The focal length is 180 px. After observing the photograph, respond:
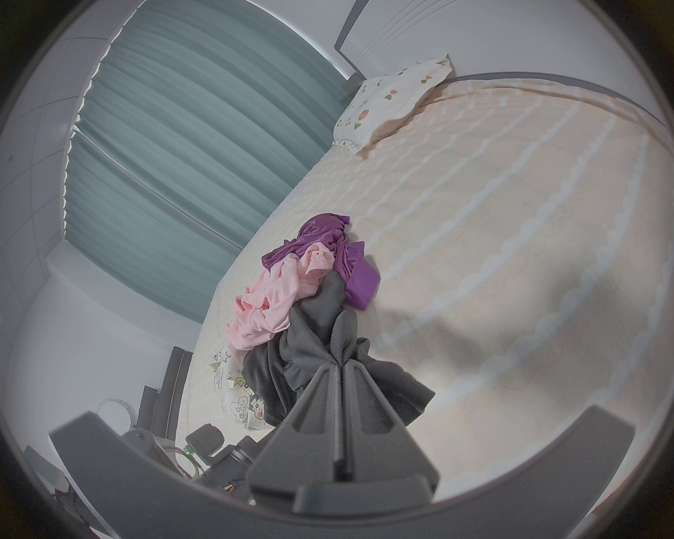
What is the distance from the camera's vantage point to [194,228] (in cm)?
145.0

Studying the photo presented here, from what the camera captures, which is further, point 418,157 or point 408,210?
point 418,157

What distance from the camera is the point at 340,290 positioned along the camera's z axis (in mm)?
233

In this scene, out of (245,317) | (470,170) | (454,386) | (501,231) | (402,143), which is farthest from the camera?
(402,143)

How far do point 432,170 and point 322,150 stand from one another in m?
1.32

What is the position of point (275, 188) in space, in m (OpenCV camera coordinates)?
(-0.512, -0.680, 1.409)

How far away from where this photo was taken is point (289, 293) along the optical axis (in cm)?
23.9

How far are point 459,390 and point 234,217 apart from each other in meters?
1.81

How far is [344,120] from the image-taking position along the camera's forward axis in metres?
0.74

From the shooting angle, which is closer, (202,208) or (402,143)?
(402,143)

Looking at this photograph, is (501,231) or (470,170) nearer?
(501,231)

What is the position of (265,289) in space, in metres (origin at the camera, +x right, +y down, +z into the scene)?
(-0.114, 0.031, 0.281)

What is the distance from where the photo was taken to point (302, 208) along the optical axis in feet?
2.23

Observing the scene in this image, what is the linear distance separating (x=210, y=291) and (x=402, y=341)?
246.7cm

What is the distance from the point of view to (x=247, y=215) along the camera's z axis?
59.23 inches

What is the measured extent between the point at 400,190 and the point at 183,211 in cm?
185.3

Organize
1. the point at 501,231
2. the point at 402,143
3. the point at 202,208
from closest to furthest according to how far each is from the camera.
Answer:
the point at 501,231
the point at 402,143
the point at 202,208

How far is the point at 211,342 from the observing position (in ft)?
2.40

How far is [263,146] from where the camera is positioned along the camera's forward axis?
3.853 ft

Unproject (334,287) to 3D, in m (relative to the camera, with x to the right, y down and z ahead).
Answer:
(-0.003, 0.023, 0.236)

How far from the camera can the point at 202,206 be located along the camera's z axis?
134.0cm

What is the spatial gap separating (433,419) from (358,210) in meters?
0.36

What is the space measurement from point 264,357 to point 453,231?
0.33 m
